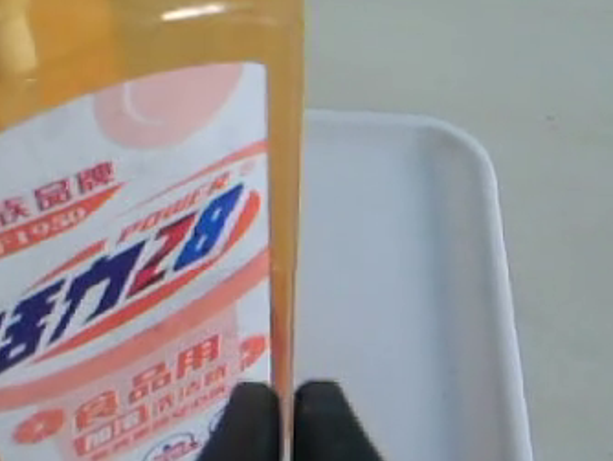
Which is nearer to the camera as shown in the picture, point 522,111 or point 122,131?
point 122,131

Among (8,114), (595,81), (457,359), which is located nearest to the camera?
(8,114)

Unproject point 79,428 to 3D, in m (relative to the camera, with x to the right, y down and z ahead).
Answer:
(-0.047, 0.041, 0.190)

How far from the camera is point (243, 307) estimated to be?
194 millimetres

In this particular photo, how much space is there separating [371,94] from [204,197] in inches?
10.98

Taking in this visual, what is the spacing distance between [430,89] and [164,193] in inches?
11.68

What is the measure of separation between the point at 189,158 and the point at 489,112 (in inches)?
11.58

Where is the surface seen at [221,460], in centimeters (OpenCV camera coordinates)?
(-0.9, 2.3, 9.3)

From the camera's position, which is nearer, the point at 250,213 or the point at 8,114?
the point at 8,114

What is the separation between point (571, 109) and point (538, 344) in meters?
0.134

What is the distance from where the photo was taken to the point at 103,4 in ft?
0.417

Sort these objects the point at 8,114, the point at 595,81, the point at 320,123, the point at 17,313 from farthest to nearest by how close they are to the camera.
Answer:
1. the point at 595,81
2. the point at 320,123
3. the point at 17,313
4. the point at 8,114

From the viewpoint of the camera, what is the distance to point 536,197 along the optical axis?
1.263ft

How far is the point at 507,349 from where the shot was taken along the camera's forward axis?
327 millimetres

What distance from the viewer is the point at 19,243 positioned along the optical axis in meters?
0.139

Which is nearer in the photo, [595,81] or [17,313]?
[17,313]

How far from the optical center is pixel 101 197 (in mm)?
142

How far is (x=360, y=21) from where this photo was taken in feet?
1.512

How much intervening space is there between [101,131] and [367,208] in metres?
0.253

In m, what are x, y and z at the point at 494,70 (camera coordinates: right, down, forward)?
(0.091, -0.078, 0.438)

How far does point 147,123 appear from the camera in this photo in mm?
135

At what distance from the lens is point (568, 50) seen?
1.472 ft

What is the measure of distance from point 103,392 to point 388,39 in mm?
307
